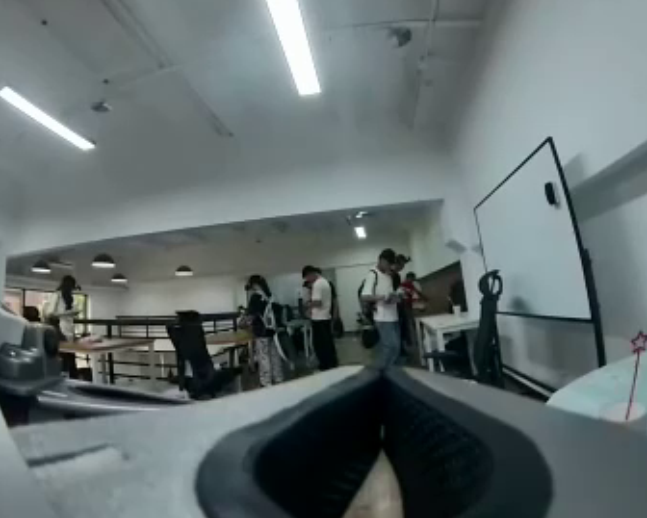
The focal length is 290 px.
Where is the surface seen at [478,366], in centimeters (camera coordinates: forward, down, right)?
(154.8, 67.1, 89.2)

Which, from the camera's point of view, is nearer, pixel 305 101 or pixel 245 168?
pixel 305 101

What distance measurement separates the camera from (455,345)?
3.151 m

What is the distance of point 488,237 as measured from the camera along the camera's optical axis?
206.1 cm

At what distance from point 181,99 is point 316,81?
5.722ft

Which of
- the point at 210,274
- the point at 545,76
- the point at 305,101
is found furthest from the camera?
the point at 210,274

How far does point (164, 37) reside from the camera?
6.778 feet

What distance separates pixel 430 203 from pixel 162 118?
11.422 feet

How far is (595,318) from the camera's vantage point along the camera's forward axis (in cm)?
92.2

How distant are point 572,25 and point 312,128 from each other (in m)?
3.152

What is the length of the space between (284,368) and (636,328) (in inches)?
152.20

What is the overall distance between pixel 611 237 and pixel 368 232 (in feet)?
15.356

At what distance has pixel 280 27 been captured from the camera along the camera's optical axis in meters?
1.660

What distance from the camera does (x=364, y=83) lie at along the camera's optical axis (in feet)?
9.010

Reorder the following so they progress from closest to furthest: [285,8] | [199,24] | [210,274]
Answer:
[285,8] < [199,24] < [210,274]

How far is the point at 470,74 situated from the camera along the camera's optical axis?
2.143 m

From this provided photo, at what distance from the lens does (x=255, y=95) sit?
297.9 cm

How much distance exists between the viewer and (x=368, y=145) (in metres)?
3.442

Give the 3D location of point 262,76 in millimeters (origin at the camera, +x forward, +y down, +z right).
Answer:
(2663, -1827, -686)

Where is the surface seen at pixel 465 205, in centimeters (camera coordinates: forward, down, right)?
(312.1, -62.2, 165.9)

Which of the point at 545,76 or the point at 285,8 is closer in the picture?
the point at 545,76

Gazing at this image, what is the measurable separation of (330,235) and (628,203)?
5028 millimetres

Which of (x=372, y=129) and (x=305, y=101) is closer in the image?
(x=305, y=101)
